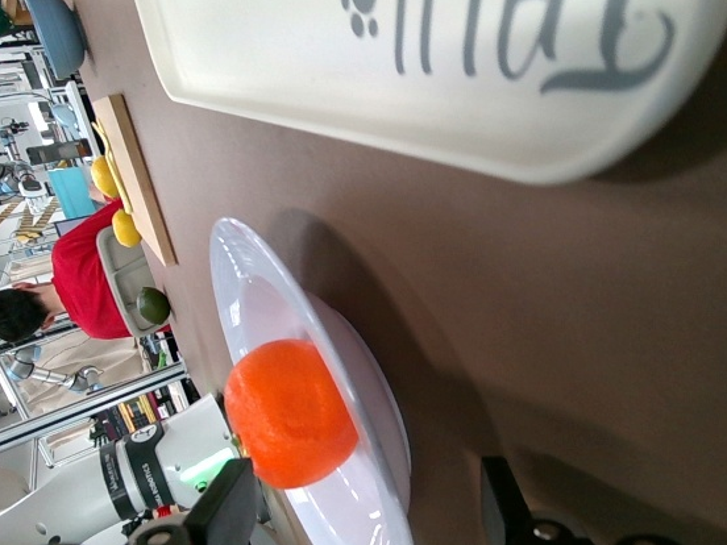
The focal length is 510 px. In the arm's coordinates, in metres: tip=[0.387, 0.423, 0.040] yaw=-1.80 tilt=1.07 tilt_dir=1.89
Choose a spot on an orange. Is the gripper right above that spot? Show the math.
Orange: pixel (285, 406)
Spot straight below the gripper: (375, 470)
Error right in the picture ≈ -0.060 m
Error up in the picture ≈ -0.018 m (as if seen from straight overhead; perspective puts the point's pixel above the landing spot)
Picture right, in the arm's axes = (cos(yaw), sin(yaw)) = (cos(-1.80), sin(-1.80)) = (-0.227, -0.974)
Picture up, in the arm's axes = (-sin(yaw), cos(yaw)) = (0.974, -0.227)
Move = error right × picture right + error up × picture up = -0.060 × (-0.227, -0.974) + (-0.018) × (0.974, -0.227) = (-0.004, 0.063) m
Target = tip + move = (0.387, 0.423) + (-0.004, 0.063) = (0.383, 0.486) m
Distance to move = √((-0.004)² + 0.063²) = 0.063 m
Lined up (within 0.02 m)? 0.063 ≥ 0.02, so no
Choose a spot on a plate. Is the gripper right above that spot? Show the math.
Plate: pixel (352, 511)
Spot straight below the gripper: (375, 470)
Error right in the picture ≈ -0.063 m
Error up in the picture ≈ -0.121 m
Picture right, in the arm's axes = (cos(yaw), sin(yaw)) = (cos(-1.80), sin(-1.80)) = (-0.227, -0.974)
Picture up, in the arm's axes = (-sin(yaw), cos(yaw)) = (0.974, -0.227)
Move = error right × picture right + error up × picture up = -0.063 × (-0.227, -0.974) + (-0.121) × (0.974, -0.227) = (-0.104, 0.089) m
Target = tip + move = (0.387, 0.423) + (-0.104, 0.089) = (0.283, 0.512) m
Distance to move = √((-0.104)² + 0.089²) = 0.137 m
Lined up (within 0.02 m)? 0.137 ≥ 0.02, so no
